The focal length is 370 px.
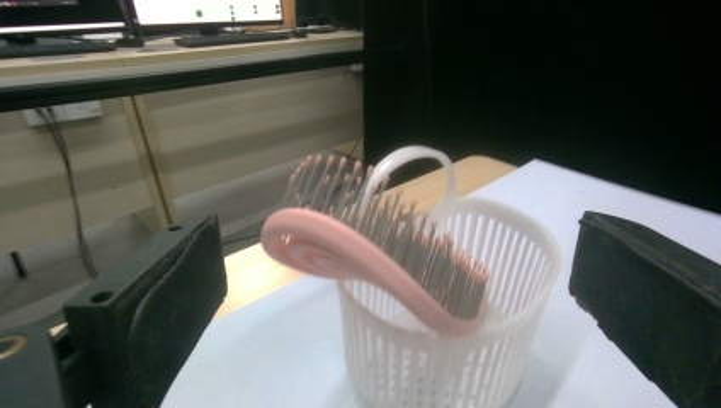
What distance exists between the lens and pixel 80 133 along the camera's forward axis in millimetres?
1048

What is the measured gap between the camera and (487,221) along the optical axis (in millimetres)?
262

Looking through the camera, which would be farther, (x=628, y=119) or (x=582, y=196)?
(x=628, y=119)

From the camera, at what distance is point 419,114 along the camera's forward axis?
139.8 centimetres

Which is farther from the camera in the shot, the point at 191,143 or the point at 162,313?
the point at 191,143

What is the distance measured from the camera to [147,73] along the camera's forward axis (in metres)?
0.804

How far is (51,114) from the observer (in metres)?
0.978

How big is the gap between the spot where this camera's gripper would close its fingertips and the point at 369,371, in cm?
12.4

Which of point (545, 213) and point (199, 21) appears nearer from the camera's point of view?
point (545, 213)

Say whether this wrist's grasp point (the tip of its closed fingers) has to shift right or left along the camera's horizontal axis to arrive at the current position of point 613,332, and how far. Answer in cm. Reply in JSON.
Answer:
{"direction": "right", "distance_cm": 4.3}

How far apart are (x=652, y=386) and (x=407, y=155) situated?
223mm

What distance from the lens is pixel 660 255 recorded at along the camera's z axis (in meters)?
0.066

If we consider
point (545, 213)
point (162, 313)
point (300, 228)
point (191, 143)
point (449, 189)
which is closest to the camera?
point (162, 313)

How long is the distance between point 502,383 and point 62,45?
151.9 cm

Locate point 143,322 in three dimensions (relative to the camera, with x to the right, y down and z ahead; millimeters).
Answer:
(-37, 20, 62)

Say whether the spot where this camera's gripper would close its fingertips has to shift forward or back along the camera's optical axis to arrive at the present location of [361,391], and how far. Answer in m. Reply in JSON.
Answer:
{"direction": "forward", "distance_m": 0.113}

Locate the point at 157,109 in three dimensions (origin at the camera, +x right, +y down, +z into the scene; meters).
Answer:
(-0.651, -0.303, 1.174)

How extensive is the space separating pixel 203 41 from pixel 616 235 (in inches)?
56.78

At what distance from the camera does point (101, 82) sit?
75.0 centimetres

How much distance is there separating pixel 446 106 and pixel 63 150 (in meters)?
1.170

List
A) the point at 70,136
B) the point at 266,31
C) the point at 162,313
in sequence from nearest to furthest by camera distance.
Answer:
the point at 162,313 → the point at 70,136 → the point at 266,31

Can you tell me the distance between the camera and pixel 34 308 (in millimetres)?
1165

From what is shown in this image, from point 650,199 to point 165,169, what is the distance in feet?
4.307

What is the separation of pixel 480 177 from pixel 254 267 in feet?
1.157

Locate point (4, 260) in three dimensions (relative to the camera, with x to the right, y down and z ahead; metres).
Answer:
(-1.305, 0.207, 1.342)

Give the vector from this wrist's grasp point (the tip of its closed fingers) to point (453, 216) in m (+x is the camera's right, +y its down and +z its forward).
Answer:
(0.058, 0.002, 0.158)

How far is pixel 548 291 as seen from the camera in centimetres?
18.3
